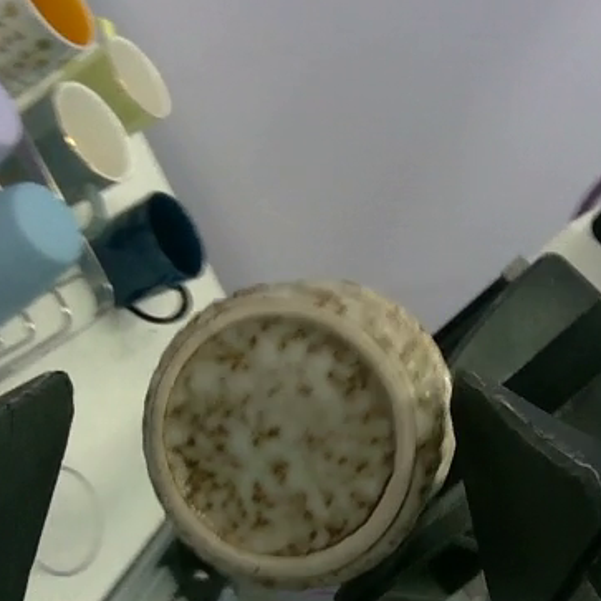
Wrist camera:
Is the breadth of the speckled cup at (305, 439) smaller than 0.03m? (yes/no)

no

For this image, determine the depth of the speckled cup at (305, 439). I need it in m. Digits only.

0.138

